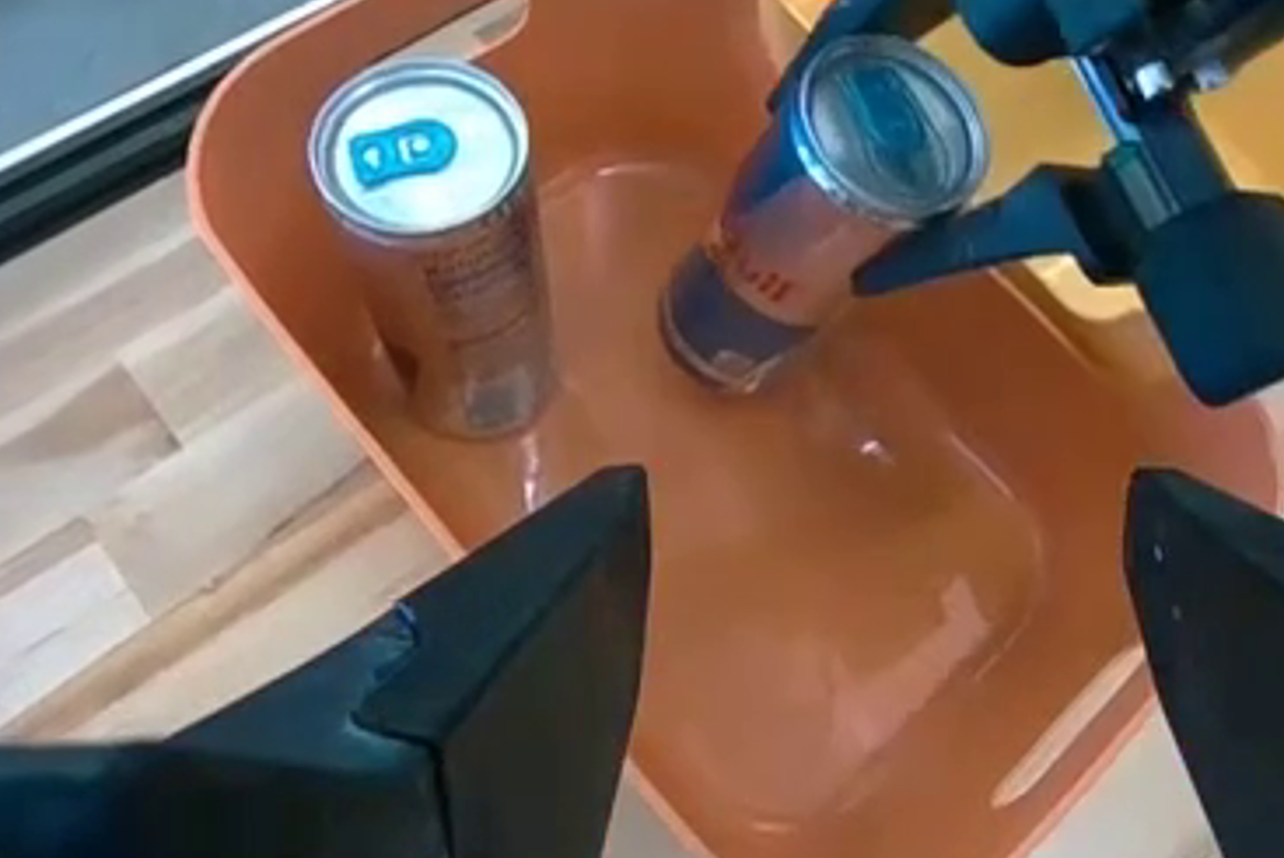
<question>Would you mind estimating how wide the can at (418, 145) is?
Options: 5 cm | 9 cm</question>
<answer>5 cm</answer>
